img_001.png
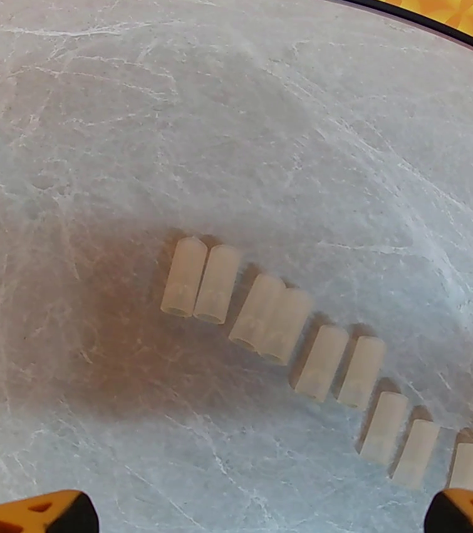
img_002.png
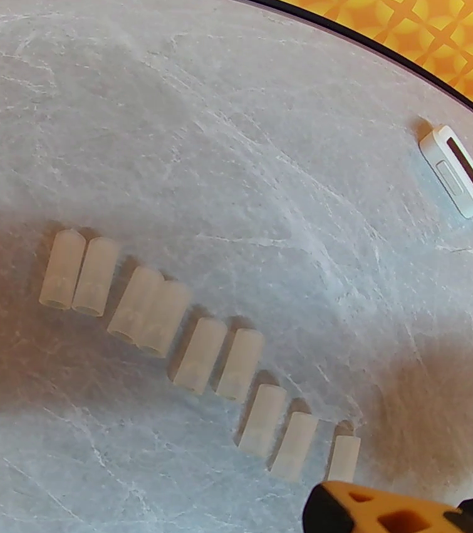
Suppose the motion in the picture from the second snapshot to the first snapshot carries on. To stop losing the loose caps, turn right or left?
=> right
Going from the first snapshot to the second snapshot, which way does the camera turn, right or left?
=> right
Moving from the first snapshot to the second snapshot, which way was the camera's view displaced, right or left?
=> right
